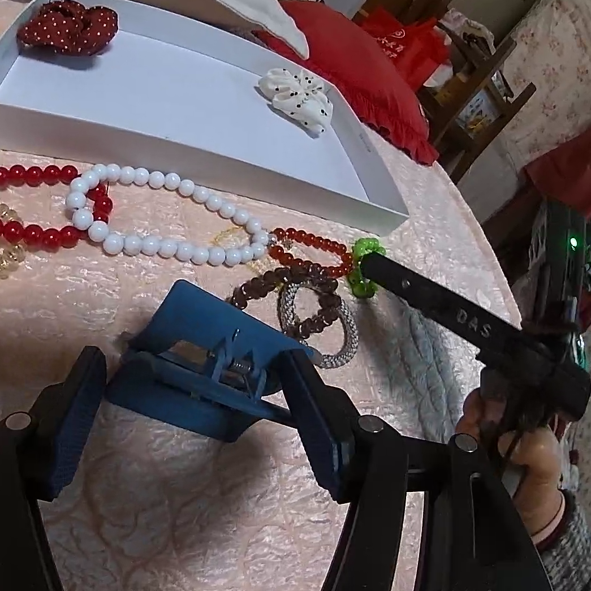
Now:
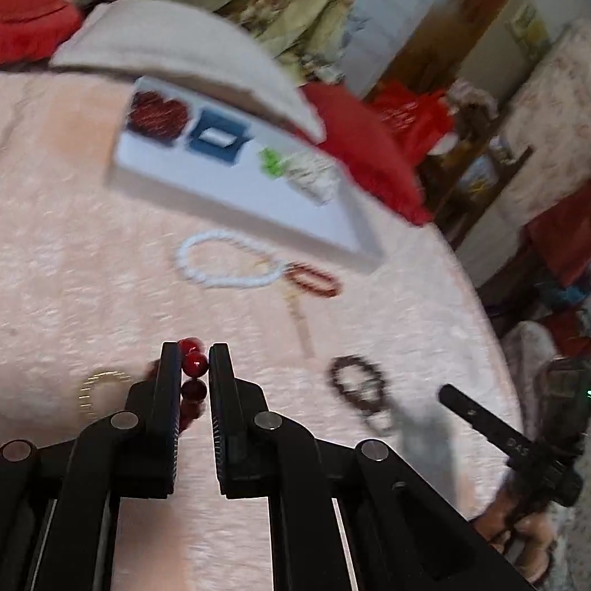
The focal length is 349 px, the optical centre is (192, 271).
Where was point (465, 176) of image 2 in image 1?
[462, 111]
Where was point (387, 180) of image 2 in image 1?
[389, 109]
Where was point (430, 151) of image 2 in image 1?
[425, 82]
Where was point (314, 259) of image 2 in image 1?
[313, 217]
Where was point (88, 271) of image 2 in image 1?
out of view
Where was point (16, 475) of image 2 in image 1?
on the gripper
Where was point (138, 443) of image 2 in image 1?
on the gripper
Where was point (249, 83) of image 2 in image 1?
out of view
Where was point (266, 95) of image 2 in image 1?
out of view
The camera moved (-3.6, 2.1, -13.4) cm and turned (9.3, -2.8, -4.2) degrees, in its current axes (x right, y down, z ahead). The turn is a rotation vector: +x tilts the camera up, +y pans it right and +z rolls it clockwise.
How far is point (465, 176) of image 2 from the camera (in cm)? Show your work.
Match in image 1: (462, 111)
Lens distortion: too large to triangulate
Estimated depth ~ 101.3 cm
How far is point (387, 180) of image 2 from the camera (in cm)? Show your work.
Match in image 1: (389, 109)
Lens distortion: too large to triangulate
Estimated depth ~ 59.3 cm
